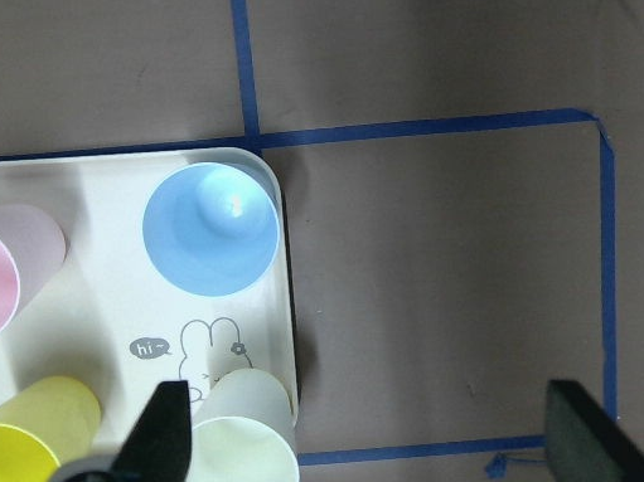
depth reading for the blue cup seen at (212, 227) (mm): 398
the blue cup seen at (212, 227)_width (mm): 84
